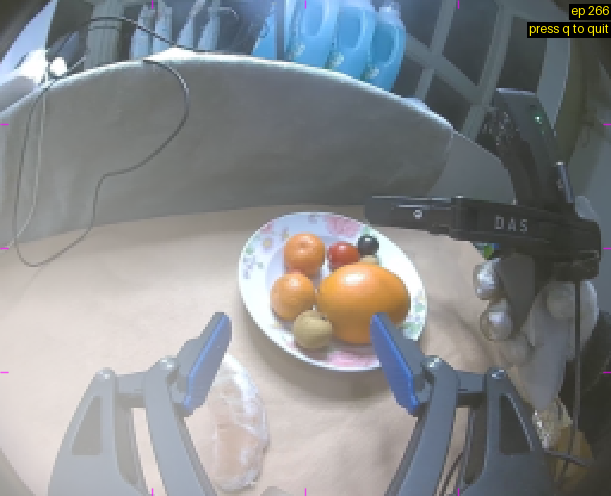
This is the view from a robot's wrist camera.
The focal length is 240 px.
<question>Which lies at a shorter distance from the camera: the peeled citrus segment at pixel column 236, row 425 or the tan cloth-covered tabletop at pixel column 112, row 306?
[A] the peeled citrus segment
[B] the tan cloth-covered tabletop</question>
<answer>A</answer>
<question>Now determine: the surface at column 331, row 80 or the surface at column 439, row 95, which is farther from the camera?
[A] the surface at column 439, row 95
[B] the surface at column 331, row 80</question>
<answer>A</answer>
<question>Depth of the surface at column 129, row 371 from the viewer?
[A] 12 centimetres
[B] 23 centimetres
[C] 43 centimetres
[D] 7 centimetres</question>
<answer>A</answer>
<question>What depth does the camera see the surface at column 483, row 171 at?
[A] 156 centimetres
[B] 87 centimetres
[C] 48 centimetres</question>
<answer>C</answer>
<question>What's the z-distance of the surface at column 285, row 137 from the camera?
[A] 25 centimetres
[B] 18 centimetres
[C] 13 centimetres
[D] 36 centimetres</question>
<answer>A</answer>
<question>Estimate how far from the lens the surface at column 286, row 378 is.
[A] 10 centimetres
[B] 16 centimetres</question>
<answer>B</answer>
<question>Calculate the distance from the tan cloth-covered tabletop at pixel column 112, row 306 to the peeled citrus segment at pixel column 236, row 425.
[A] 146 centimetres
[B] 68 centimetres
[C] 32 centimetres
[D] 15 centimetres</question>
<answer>D</answer>
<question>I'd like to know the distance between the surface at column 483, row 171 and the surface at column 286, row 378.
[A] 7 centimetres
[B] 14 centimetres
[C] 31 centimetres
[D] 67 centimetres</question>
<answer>D</answer>
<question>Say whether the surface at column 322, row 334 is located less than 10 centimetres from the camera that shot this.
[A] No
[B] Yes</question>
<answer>A</answer>
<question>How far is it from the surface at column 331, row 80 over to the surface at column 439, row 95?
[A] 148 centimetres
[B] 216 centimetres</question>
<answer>A</answer>
